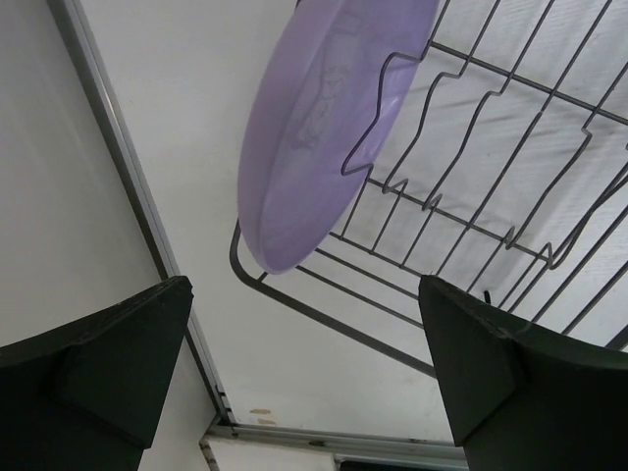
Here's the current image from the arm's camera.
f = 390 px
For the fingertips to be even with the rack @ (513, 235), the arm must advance 12.4 centimetres.
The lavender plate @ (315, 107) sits 10.1 centimetres from the gripper's fingertips.
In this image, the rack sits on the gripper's right.
